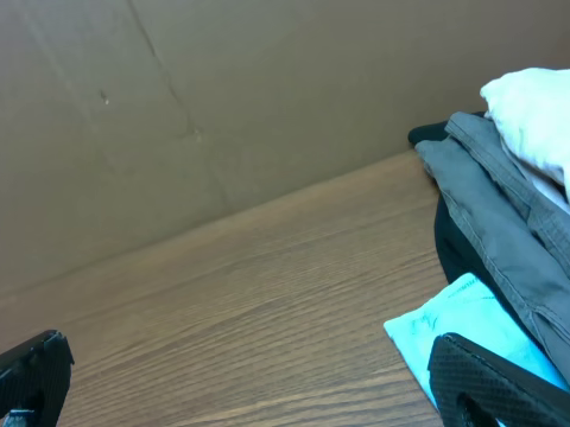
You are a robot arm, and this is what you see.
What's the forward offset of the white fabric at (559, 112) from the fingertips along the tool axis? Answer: 0.295 metres from the fingertips.
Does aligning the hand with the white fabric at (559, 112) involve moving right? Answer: yes
